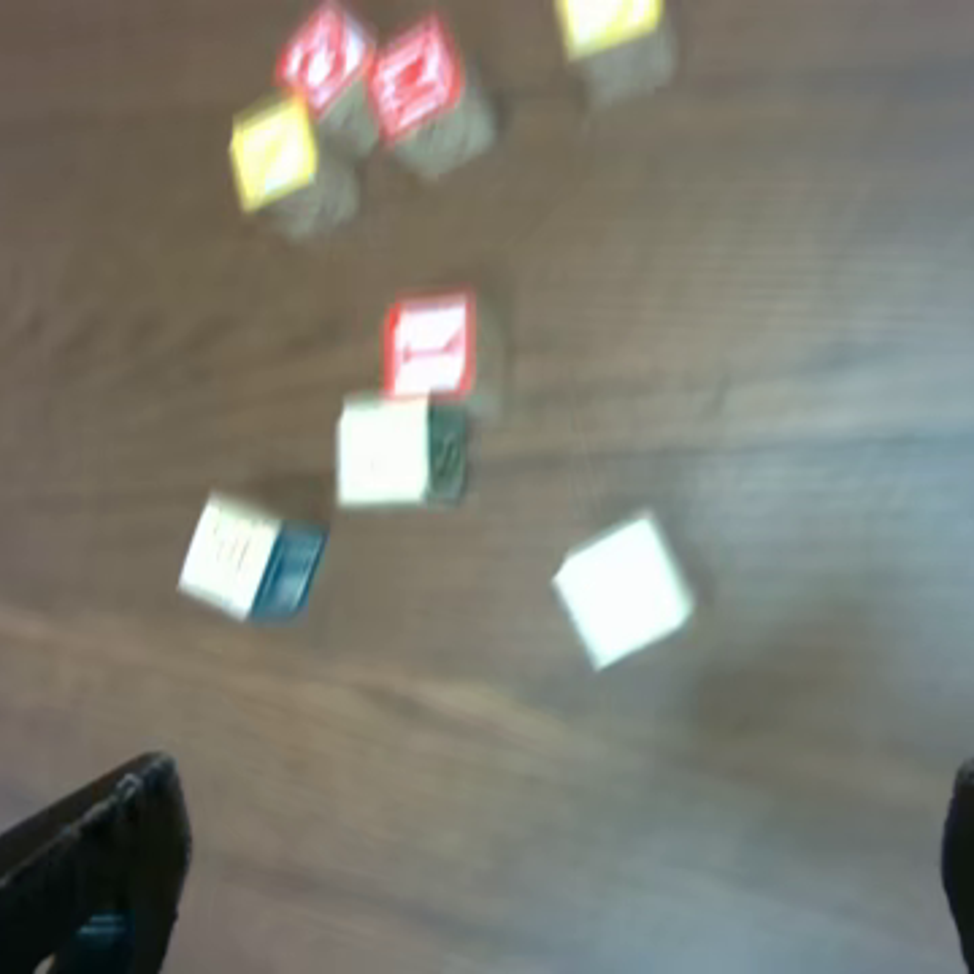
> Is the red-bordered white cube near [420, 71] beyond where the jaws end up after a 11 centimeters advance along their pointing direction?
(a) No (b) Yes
b
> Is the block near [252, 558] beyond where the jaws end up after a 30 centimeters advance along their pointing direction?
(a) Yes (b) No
b
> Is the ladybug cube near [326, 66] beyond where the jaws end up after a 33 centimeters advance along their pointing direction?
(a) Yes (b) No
b
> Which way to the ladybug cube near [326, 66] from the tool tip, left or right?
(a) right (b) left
b
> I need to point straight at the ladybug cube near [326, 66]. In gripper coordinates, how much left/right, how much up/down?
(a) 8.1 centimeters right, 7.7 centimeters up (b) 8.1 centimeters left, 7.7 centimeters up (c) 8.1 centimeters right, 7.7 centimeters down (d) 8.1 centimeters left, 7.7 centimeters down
b
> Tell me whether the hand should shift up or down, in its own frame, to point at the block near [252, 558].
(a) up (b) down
b
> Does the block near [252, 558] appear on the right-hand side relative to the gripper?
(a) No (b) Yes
a
